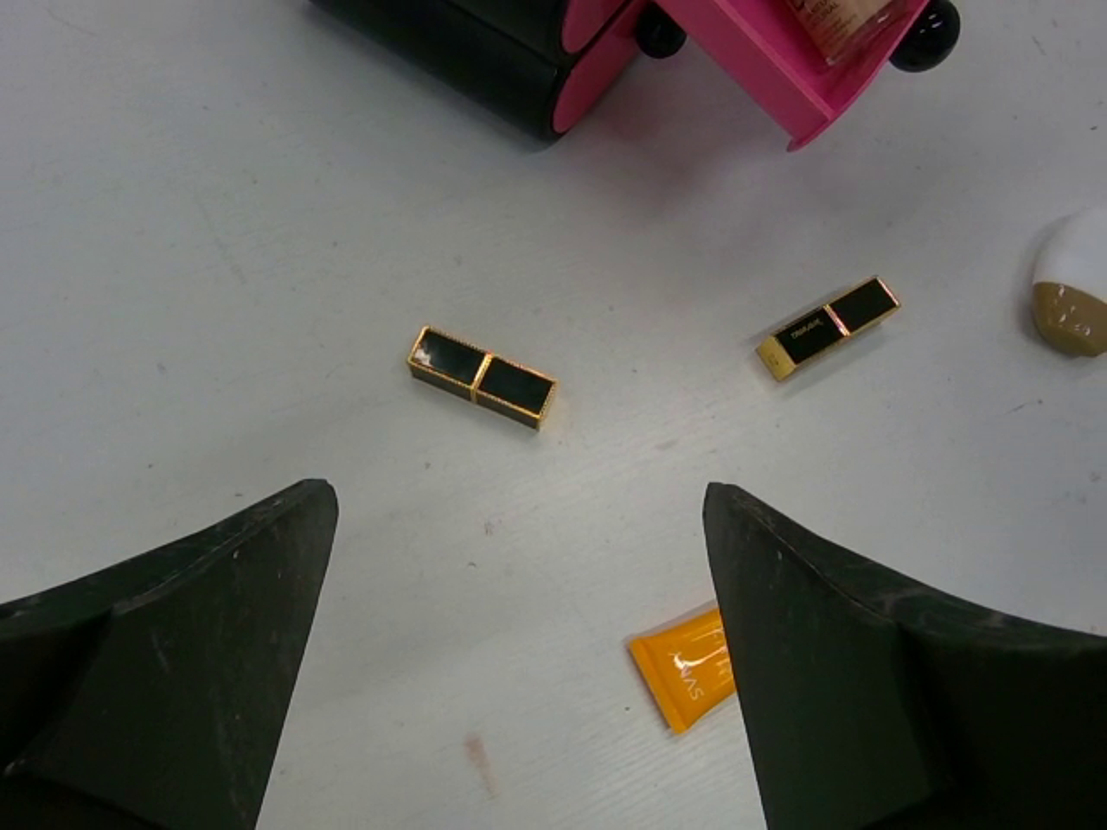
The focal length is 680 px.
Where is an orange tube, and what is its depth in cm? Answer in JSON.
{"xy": [684, 666], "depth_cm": 31.4}
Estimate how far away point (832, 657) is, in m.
0.085
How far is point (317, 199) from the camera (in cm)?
38.7
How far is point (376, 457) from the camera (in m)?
0.348
